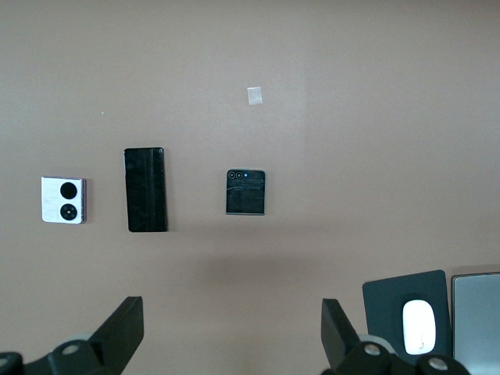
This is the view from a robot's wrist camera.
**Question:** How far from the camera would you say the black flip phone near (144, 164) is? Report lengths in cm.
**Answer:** 55.6 centimeters

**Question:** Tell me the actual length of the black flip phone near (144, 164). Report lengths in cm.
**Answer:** 15.5 centimeters

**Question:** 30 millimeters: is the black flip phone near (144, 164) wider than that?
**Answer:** yes

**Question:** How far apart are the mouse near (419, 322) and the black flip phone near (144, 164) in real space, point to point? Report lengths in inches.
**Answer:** 23.6 inches

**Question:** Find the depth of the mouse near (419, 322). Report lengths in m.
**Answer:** 0.575 meters

